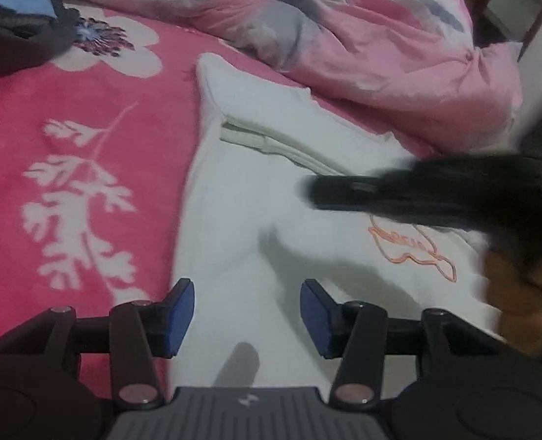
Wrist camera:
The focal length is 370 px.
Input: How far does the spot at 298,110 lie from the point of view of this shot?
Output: 49.4 centimeters.
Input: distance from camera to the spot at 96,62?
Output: 34.3 centimeters.
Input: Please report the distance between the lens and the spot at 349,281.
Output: 27.9 centimeters.
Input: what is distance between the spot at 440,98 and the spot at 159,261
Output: 63.6 centimeters.
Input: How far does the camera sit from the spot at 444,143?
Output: 82.7 centimeters.
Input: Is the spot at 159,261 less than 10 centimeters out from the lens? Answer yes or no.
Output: No.
